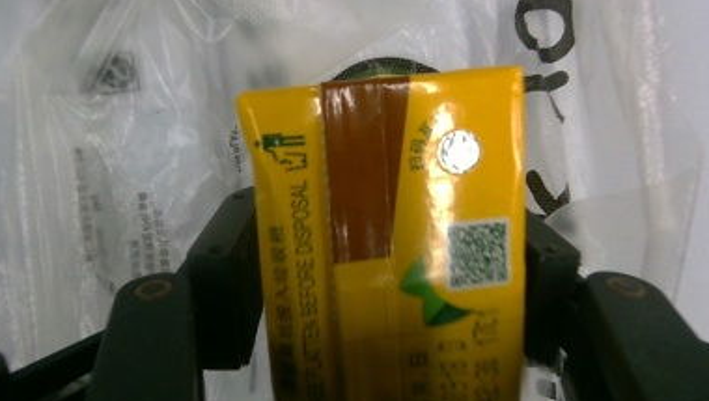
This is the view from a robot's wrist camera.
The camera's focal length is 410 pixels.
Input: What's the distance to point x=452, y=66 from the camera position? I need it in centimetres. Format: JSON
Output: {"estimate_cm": 15.9}
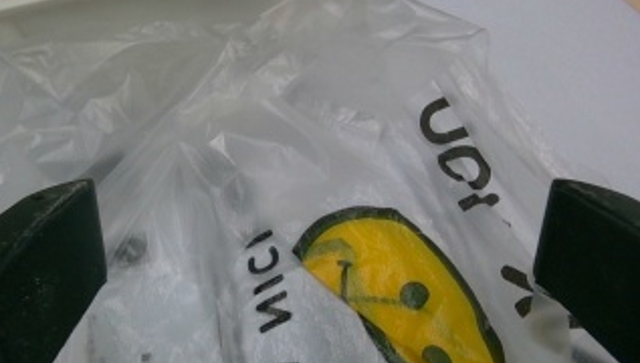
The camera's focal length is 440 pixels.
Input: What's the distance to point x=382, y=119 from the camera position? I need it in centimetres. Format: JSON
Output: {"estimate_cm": 23.7}
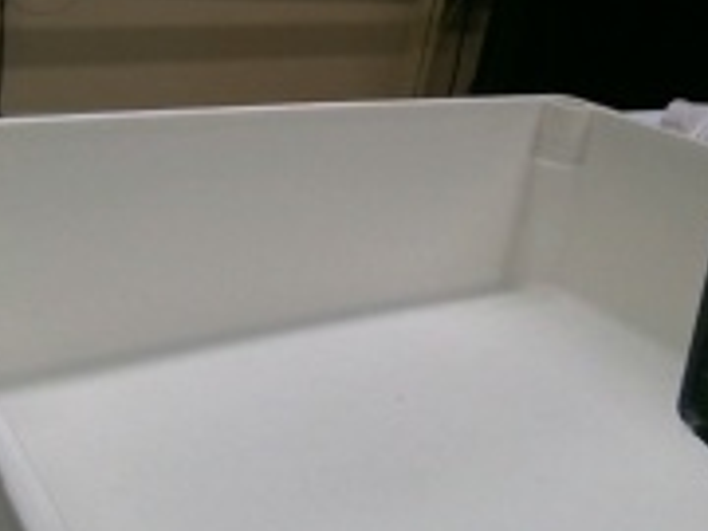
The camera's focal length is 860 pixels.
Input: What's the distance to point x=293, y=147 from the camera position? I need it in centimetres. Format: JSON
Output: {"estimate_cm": 29.2}
